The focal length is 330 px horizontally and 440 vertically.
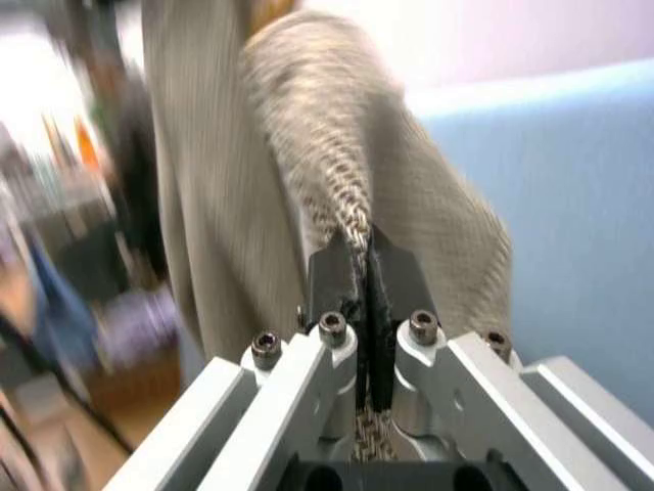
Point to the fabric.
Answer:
(338, 195)

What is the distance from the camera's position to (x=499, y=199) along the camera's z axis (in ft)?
2.075
